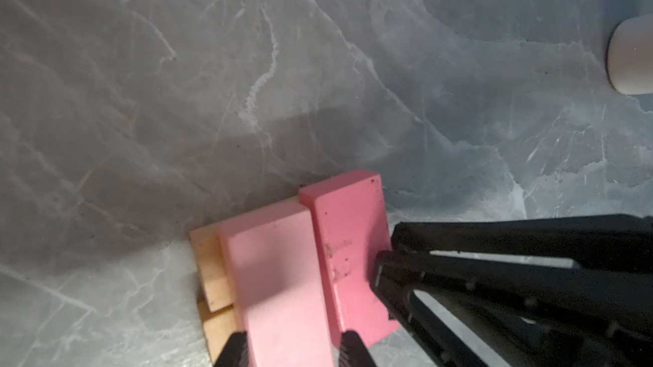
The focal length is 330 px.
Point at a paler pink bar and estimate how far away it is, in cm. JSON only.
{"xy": [268, 244], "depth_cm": 10.8}
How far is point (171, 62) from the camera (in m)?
0.12
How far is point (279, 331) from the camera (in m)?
0.11
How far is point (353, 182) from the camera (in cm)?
12.0
